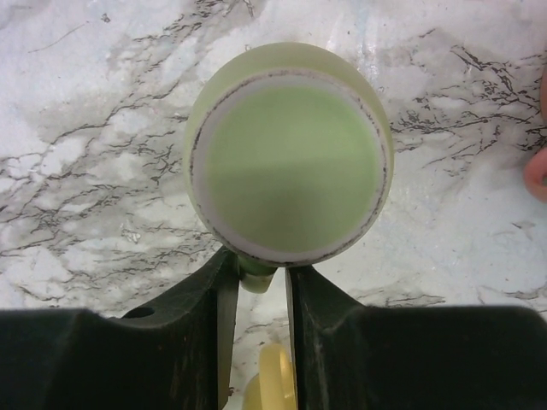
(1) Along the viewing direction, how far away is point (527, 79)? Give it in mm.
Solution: Looks like 177 mm.
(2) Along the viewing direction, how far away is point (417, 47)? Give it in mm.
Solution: Looks like 173 mm.
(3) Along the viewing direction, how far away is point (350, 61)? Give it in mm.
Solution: Looks like 176 mm.
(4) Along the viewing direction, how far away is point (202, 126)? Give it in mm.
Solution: Looks like 93 mm.
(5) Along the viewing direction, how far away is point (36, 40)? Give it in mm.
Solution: Looks like 176 mm.
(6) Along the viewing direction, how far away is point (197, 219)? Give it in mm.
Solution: Looks like 208 mm.
